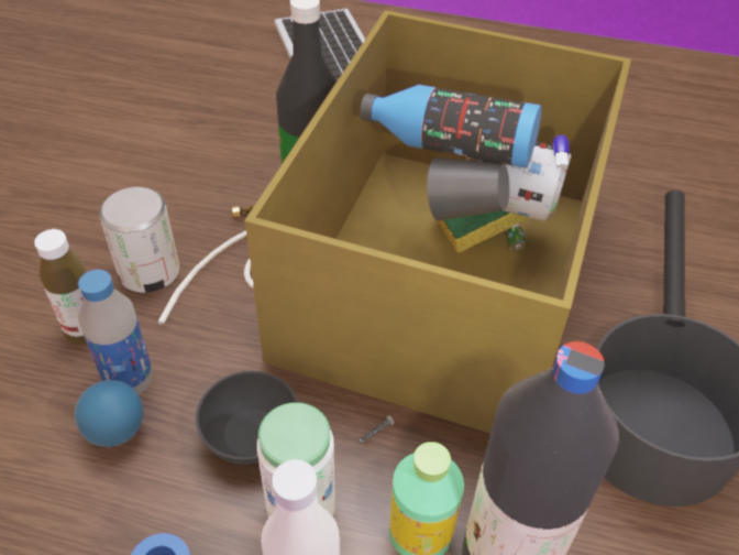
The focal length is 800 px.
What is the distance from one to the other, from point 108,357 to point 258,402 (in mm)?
162

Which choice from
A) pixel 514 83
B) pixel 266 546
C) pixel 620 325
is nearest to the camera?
pixel 266 546

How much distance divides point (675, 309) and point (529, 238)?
0.24 meters

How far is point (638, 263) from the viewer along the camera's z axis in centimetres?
101.1

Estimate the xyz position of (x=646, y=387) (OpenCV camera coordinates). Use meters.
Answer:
(0.303, 0.120, 0.880)

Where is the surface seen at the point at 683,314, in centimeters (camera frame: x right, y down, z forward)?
(32.6, 3.8, 83.4)

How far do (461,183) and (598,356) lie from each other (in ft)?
1.25

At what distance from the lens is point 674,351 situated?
864 millimetres

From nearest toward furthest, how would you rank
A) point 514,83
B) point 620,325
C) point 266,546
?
point 266,546 < point 620,325 < point 514,83

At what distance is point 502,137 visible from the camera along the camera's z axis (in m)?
0.84

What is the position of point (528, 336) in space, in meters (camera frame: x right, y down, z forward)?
(0.141, 0.052, 0.712)

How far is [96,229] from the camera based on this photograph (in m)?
1.03

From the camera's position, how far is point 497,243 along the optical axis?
1025 millimetres

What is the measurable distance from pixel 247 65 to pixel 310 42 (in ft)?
1.50

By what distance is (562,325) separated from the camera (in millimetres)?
687

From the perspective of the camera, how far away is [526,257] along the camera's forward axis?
1010 mm

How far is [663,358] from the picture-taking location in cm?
87.6

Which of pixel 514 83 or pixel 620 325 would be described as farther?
pixel 514 83

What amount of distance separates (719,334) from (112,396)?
2.014 ft

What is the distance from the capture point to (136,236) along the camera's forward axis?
0.89 metres

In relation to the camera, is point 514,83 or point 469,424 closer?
point 469,424

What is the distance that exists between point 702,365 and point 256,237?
491mm
